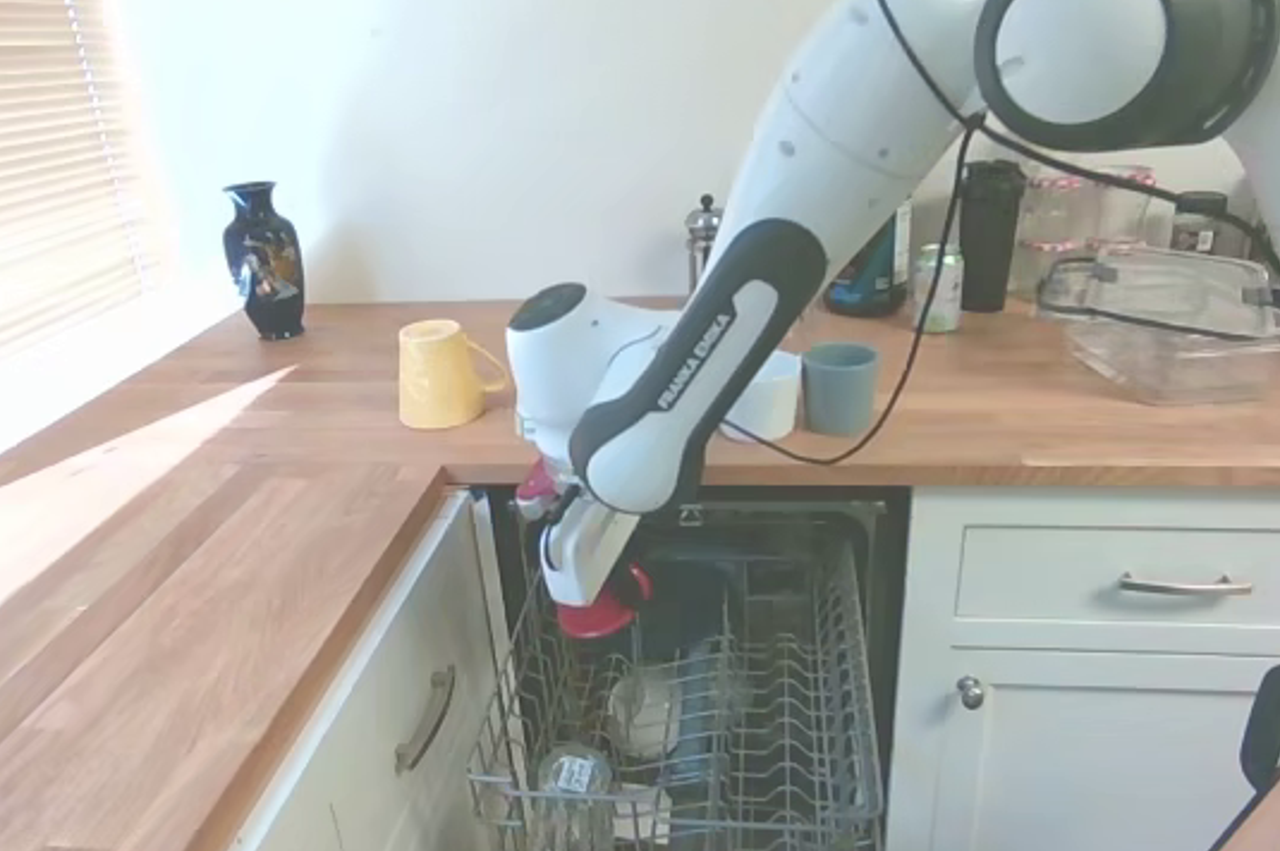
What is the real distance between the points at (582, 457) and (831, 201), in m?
0.251
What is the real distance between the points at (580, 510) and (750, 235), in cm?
32.0
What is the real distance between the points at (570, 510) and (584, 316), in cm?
17.7
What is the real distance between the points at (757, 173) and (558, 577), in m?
0.386
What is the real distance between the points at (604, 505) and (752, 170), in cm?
34.6
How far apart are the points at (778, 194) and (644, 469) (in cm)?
20.8
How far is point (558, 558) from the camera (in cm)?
80.2
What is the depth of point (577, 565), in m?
0.806
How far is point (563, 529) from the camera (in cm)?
80.3
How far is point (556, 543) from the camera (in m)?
0.799
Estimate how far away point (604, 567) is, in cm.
84.7
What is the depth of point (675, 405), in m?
0.645
